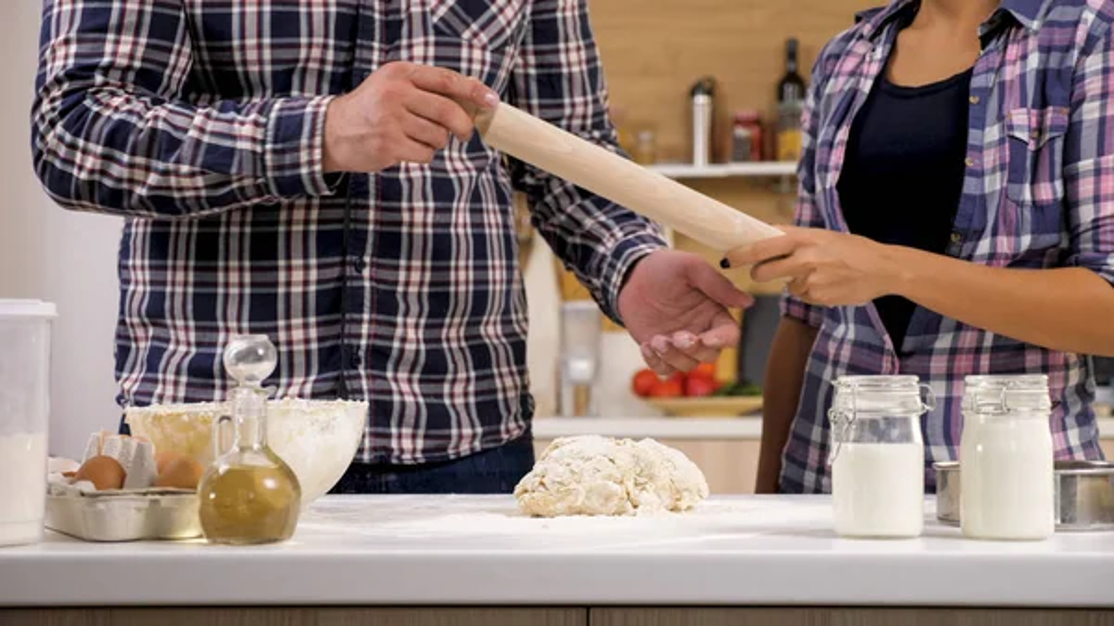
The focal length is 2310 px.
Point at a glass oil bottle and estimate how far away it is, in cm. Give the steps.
Location: (247, 459)
Endpoints: (247, 335), (247, 543)
Size in the image = 543 - 335 = 208 px
True size ~ 19.9 cm
Distance = focal length * true size / size in the image = 2310 * 19.9 / 208 = 221.0 cm
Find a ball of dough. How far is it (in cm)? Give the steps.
Location: (609, 478)
Endpoints: (518, 483), (702, 476)
Size in the image = sqrt((702 - 518)**2 + (483 - 476)**2) = 184 px
True size ~ 19.6 cm
Distance = focal length * true size / size in the image = 2310 * 19.6 / 184 = 246.1 cm
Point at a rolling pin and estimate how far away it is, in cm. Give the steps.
Location: (617, 179)
Endpoints: (476, 116), (777, 234)
Size in the image = sqrt((777 - 476)**2 + (234 - 116)**2) = 323 px
True size ~ 37.2 cm
Distance = focal length * true size / size in the image = 2310 * 37.2 / 323 = 266.0 cm
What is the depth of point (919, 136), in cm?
310.9
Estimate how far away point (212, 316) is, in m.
2.921
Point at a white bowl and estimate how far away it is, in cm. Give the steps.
Location: (286, 435)
Endpoints: (125, 418), (359, 443)
Size in the image = sqrt((359 - 125)**2 + (443 - 418)**2) = 235 px
True size ~ 24.7 cm
Distance = focal length * true size / size in the image = 2310 * 24.7 / 235 = 242.8 cm
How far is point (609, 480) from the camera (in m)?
2.447
